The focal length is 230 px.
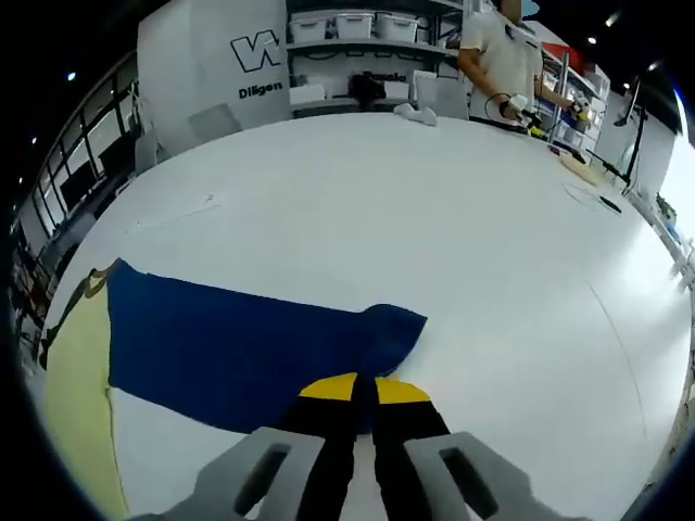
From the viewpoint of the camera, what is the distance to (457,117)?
1.407m

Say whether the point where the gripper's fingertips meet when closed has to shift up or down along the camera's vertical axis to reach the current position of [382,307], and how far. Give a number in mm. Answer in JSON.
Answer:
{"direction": "up", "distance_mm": 31}

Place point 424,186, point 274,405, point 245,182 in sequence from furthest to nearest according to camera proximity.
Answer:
point 245,182 > point 424,186 > point 274,405

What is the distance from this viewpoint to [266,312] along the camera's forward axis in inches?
6.19

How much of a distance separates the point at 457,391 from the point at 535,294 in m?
0.129

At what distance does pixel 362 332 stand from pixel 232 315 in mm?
99

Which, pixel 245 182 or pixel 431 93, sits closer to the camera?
pixel 245 182

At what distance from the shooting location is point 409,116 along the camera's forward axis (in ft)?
2.049

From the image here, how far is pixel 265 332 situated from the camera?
0.145m

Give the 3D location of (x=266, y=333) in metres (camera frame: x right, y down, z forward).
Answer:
(-0.065, 0.042, 0.144)

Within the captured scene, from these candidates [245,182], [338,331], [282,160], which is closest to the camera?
[338,331]

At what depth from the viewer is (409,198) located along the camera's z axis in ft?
0.911

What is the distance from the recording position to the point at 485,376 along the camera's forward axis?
0.132 metres

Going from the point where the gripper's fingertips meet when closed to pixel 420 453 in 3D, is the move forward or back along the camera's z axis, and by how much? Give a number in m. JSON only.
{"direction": "back", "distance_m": 0.078}

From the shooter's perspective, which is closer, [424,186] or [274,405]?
[274,405]

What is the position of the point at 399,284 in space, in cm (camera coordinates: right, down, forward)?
(3.2, 1.0, 18.7)

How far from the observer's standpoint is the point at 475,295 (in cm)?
17.8

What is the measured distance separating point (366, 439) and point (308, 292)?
120 millimetres

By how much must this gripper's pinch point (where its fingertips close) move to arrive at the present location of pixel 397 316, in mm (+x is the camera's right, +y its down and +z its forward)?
(14, -26, 20)

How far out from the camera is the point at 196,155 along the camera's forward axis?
1.783ft

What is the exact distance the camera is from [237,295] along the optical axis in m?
0.168

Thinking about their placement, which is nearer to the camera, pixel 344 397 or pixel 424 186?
pixel 344 397

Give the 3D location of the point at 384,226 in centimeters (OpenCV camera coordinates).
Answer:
(2.6, -4.9, 23.8)

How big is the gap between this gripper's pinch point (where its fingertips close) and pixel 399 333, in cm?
2.5

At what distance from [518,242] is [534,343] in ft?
0.432

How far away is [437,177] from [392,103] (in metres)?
1.876

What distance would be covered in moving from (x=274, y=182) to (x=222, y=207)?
0.296ft
